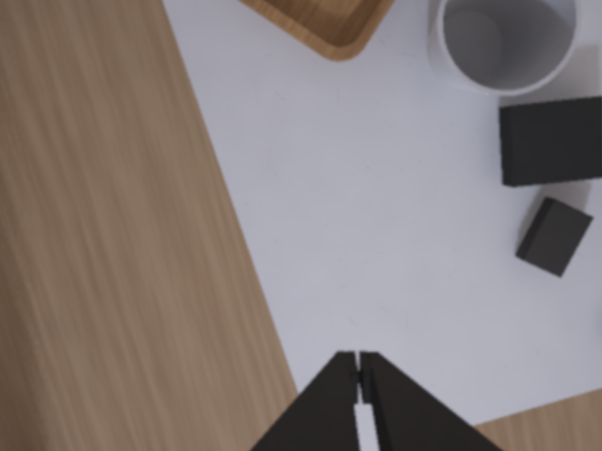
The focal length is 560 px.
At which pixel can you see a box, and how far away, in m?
[553,142], 0.403 m

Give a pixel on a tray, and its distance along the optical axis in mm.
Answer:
[323, 0], 414 mm

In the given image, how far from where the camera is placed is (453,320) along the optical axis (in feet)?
1.482

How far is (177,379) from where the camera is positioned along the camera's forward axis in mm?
467

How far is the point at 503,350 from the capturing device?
0.454 metres

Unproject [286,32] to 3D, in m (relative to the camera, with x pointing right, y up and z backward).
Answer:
(-0.011, 0.145, -0.422)

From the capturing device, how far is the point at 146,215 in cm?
44.6

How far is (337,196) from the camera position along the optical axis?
1.441 feet

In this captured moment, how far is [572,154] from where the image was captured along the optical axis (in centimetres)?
40.3

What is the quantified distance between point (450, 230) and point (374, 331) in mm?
103

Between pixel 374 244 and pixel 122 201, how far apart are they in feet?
0.667

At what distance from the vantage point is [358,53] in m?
0.416

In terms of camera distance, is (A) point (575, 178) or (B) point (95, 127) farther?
(B) point (95, 127)

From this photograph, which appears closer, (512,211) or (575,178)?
(575,178)

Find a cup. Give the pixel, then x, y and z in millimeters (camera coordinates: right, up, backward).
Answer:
(506, 23), at (149, 146, -399)

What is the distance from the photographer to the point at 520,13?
0.377 m

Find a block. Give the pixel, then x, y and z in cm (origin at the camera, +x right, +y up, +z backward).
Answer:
(554, 236), at (19.5, -0.9, -42.1)

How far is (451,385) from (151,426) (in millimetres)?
256

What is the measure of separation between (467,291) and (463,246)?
0.124 feet

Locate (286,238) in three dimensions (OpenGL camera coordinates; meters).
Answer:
(-0.011, -0.010, -0.445)
